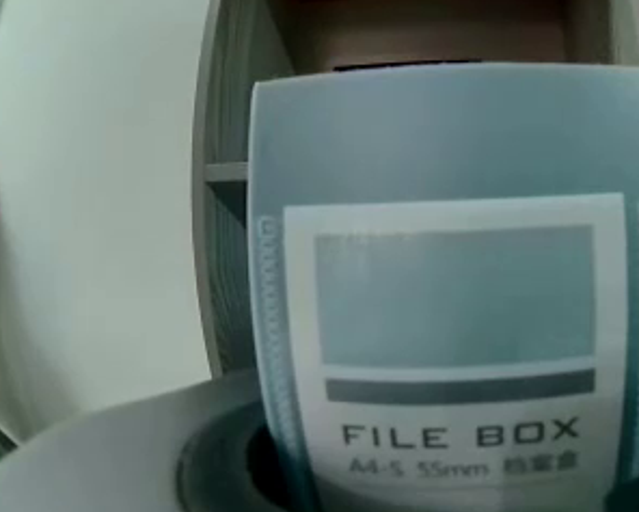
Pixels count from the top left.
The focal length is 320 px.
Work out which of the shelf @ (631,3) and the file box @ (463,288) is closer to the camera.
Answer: The file box is the nearer one.
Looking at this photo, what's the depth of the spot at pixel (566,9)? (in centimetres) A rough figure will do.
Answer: About 19 centimetres from the camera.
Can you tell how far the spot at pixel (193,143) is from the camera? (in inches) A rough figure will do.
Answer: The camera is 9 inches from the spot at pixel (193,143).
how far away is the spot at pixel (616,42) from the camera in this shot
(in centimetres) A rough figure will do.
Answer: Roughly 13 centimetres.
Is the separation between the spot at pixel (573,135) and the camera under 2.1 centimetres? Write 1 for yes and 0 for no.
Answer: 0
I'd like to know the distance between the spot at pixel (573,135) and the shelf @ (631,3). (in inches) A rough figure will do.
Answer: That's roughly 8 inches.
